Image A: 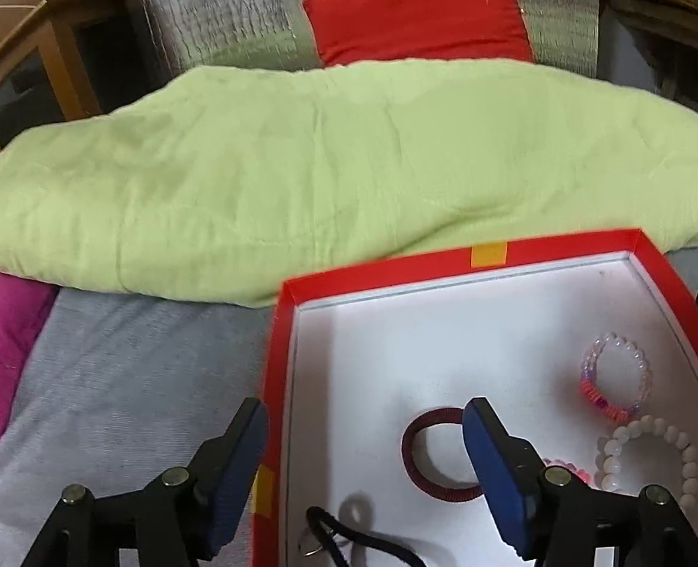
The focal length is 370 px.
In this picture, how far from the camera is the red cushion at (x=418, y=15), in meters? 0.541 m
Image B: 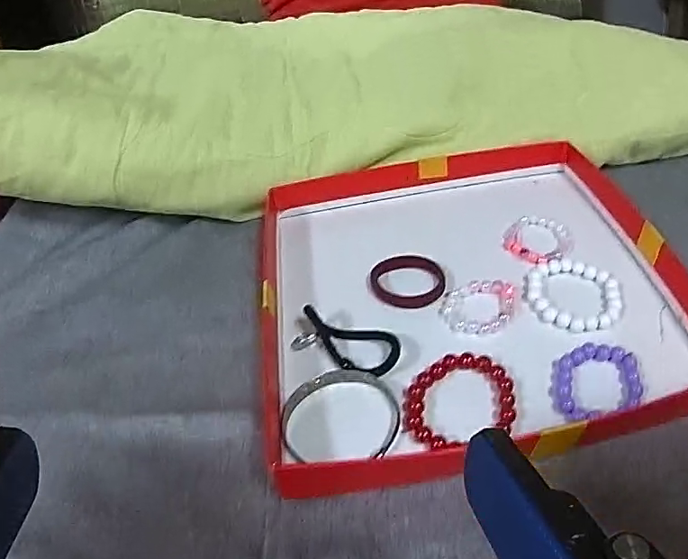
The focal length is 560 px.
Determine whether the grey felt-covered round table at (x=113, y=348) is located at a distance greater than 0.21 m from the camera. yes
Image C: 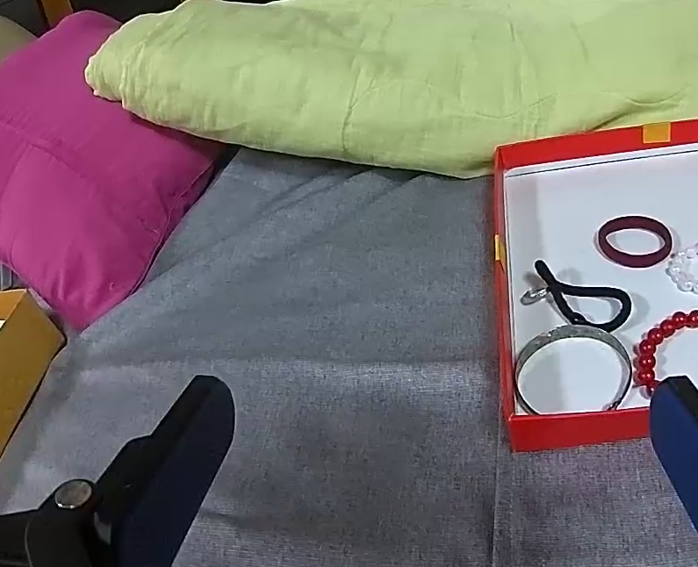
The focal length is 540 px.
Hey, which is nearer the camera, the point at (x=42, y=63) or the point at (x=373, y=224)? the point at (x=373, y=224)
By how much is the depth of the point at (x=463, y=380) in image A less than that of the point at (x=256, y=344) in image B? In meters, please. 0.161 m
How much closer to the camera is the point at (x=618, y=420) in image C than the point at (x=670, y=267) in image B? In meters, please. 0.105 m
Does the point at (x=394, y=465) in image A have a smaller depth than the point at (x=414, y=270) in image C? yes
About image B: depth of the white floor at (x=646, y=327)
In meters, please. 0.313 m
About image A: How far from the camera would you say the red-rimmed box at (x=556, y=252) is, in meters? 0.225 m
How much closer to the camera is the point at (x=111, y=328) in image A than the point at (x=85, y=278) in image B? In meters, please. 0.140 m
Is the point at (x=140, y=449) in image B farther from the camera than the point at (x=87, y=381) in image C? no
